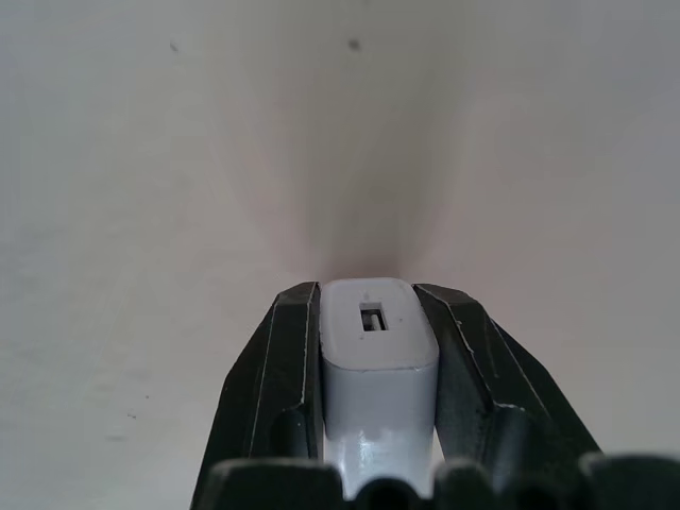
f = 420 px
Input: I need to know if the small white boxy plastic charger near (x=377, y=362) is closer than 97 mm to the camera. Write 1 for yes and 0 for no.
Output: 1
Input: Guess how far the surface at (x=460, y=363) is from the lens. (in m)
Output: The surface at (x=460, y=363) is at a depth of 0.069 m.
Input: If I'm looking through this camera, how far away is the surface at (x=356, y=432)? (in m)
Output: Looking through the camera, the surface at (x=356, y=432) is about 0.079 m away.
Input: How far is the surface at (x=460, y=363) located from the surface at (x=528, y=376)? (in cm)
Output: The segment joining the surface at (x=460, y=363) and the surface at (x=528, y=376) has a length of 1.0 cm.
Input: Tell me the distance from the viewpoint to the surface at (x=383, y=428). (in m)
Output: The range from the camera to the surface at (x=383, y=428) is 0.079 m.
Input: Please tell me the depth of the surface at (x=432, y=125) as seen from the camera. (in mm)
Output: The surface at (x=432, y=125) has a depth from the camera of 106 mm.
